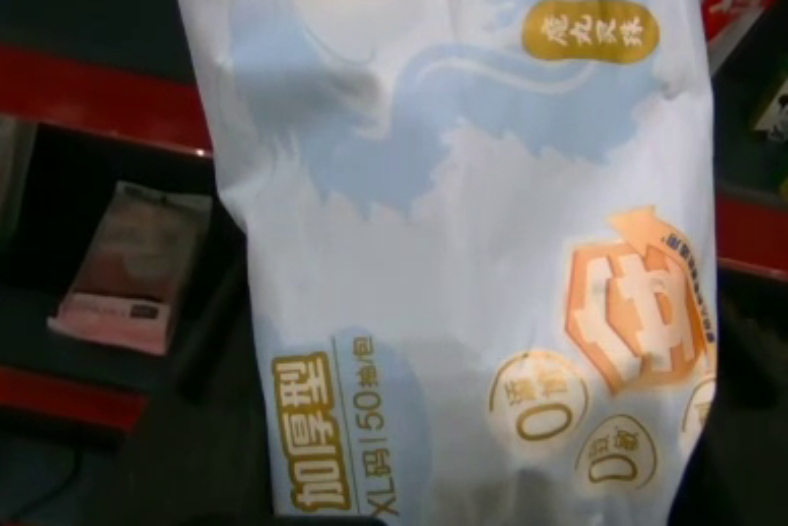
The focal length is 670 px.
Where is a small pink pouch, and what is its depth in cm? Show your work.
Position in the image: (137, 260)
Edge pixels: (87, 249), (188, 282)
Span in pixels = sqrt((188 - 87)^2 + (282 - 249)^2) = 106 px
Real span ≈ 12.1 cm
Distance from the camera = focal length * real span / span in pixels = 670 * 12.1 / 106 = 76.5 cm
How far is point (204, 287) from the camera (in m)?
0.78
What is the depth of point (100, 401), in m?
0.72
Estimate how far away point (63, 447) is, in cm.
100.2
